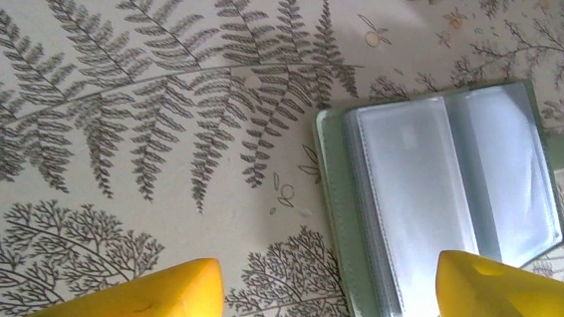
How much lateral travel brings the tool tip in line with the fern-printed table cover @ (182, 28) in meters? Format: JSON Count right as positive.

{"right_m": -0.056}

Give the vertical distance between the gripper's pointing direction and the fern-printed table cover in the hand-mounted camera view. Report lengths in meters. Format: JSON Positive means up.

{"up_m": 0.042}

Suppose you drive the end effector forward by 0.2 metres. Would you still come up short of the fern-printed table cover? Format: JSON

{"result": false}

